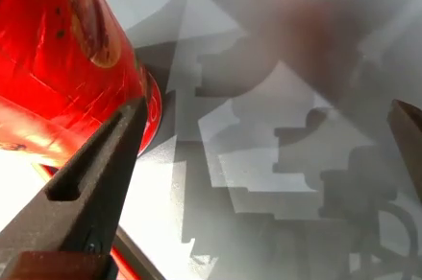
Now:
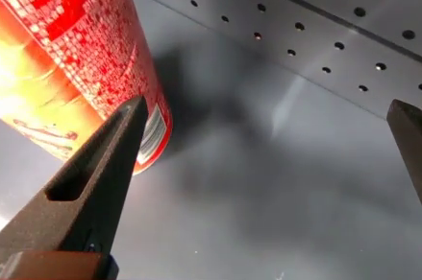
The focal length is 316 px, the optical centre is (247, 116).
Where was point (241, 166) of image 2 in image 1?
[380, 2]
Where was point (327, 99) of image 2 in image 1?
out of view
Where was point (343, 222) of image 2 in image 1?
out of view
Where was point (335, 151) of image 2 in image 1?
out of view
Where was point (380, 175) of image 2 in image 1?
out of view
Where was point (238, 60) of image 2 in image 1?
out of view
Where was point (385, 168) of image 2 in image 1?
out of view
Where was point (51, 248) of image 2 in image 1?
on the gripper
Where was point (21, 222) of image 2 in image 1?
on the gripper
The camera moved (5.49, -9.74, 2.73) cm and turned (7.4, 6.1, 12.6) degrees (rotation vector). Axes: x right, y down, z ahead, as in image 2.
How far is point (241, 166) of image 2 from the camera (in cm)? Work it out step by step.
In image 1: (380, 2)
Lens distortion: small
Without the rotation = (380, 2) rotated by (-7.4, -6.1, -12.6) degrees = (316, 29)
Disparity in y = 29 - 166 = -137 px
Pixels from centre = 29 - 116 = -87 px
Depth = (focal length * move down - pixels from centre * move ahead) / disparity = (316 * (-9.74) - (-87) * 2.73) / (-137) = (-3077.84 - (-237.51)) / (-137) = -2840.33 / (-137) = 20.7 cm
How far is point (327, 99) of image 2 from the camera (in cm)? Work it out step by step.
In image 1: out of view, so can't triangulate
Depth by eye: about 22.1 cm
